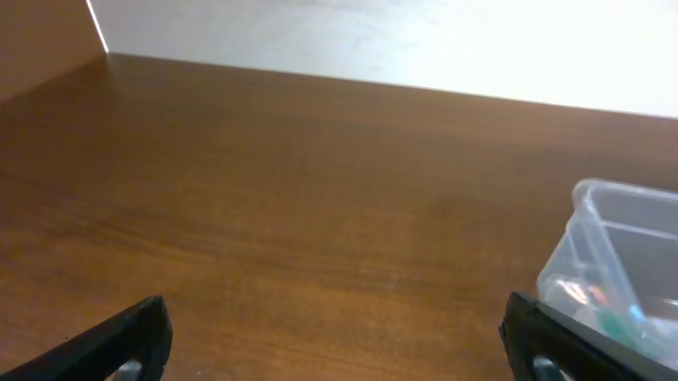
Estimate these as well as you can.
(1) How long is a straight line from the fingertips to the container near <608, 276>?
[A] 7.1 in
[B] 5.0 in
Solution: A
